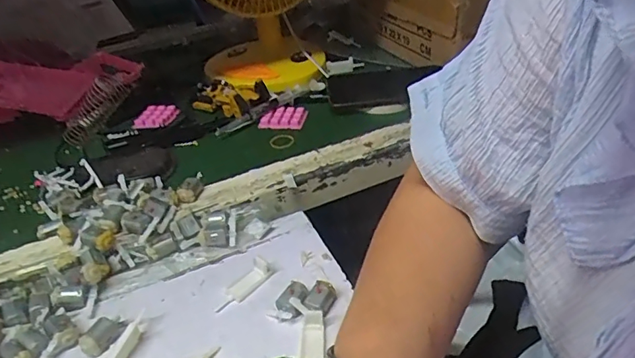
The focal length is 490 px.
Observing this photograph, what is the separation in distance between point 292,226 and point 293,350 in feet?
0.459

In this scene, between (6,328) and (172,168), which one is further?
(172,168)

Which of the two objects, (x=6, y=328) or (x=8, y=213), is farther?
(x=8, y=213)

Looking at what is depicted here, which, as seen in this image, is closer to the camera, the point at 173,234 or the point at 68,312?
the point at 68,312

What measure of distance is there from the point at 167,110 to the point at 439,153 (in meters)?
0.492

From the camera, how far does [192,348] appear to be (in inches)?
15.24

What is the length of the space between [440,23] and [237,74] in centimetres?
32.8

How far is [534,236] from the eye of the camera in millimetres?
286

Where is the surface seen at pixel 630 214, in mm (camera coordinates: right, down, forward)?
(145, 17, 228)

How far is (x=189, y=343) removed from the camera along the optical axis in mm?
392

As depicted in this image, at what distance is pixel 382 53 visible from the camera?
0.832 m

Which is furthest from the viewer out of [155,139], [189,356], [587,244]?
[155,139]

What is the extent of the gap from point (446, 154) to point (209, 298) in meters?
0.240

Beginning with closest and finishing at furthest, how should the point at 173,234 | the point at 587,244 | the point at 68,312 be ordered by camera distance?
the point at 587,244
the point at 68,312
the point at 173,234

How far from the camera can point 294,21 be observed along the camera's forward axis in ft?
2.958

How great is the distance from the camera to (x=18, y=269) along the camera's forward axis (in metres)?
0.455

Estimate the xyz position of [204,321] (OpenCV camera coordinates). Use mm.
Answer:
(-94, 119, 411)

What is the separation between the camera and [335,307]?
1.338ft

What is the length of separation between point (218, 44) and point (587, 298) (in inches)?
29.73

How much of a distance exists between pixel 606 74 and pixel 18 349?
0.433 meters

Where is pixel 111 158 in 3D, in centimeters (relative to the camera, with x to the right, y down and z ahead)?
(-25.2, -2.5, 60.4)

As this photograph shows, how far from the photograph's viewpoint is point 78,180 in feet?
1.873

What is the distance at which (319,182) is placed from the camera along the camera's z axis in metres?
0.552
